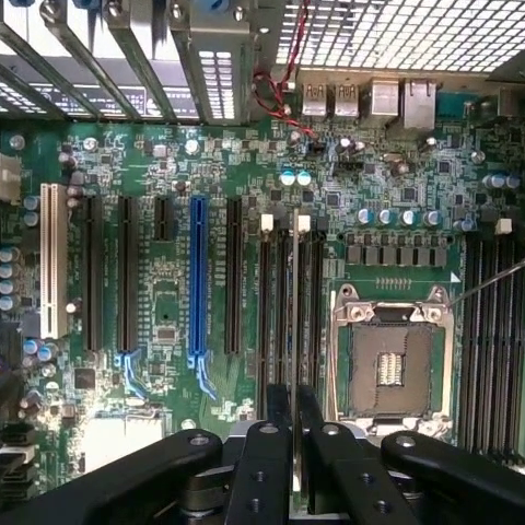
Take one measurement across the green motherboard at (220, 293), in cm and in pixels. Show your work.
Actual span ~ 26.8 cm
Opposite edges: (15, 307), (464, 277)
Span in the image = sqrt((464 - 15)**2 + (307 - 277)**2) = 450 px
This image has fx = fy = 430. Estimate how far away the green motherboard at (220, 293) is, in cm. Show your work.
Depth = focal length * actual span / span in the image = 430 * 26.8 / 450 = 25.6 cm
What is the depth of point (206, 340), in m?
0.253
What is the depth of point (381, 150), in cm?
25.4
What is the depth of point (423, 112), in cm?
22.5
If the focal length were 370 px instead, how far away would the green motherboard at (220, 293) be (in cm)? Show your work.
Depth = focal length * actual span / span in the image = 370 * 26.8 / 450 = 22.0 cm
